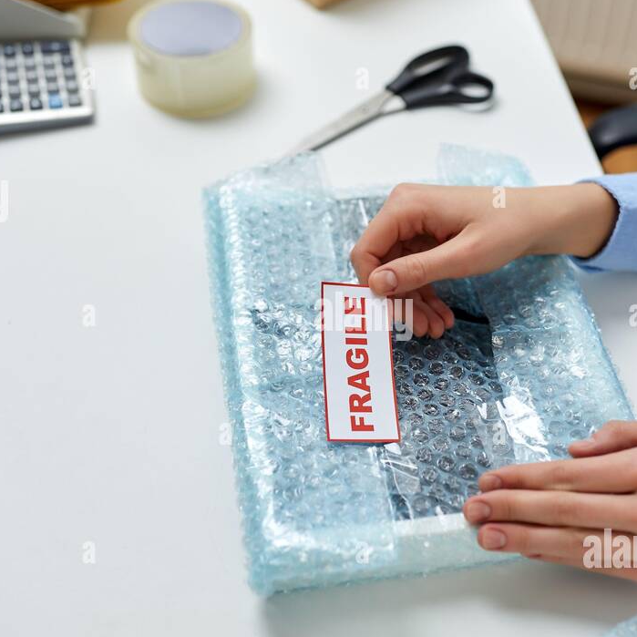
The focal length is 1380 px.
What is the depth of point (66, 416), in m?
0.827
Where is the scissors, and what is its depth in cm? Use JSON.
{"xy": [412, 93], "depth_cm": 100.0}
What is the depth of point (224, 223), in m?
0.878
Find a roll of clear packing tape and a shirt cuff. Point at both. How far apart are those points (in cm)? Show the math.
Roll of clear packing tape: at (193, 55), depth ≈ 97.6 cm
Shirt cuff: at (631, 229), depth ≈ 88.3 cm
Difference in the image plane ≈ 32.0 cm
Depth difference = 97.6 - 88.3 = 9.3 cm
Total distance = √(difference in the image plane² + depth difference²) = √(32.0² + 9.3²) = 33.3 cm
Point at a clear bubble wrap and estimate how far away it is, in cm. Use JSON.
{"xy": [443, 382], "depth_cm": 82.0}
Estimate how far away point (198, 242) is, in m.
0.909
